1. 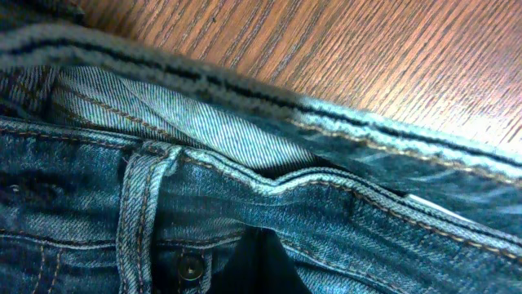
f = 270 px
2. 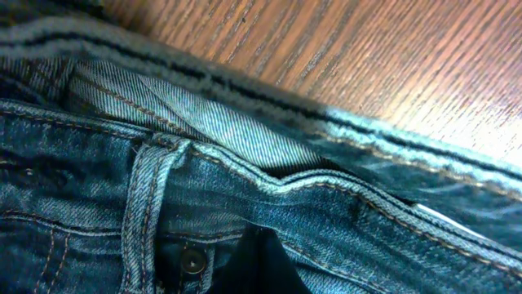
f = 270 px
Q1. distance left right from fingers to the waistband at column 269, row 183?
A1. Best guess: 0.4 centimeters right.

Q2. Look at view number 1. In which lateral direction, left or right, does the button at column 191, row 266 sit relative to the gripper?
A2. From what I can see, left.

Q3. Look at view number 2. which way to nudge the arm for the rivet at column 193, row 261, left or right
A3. It's left for the rivet at column 193, row 261.

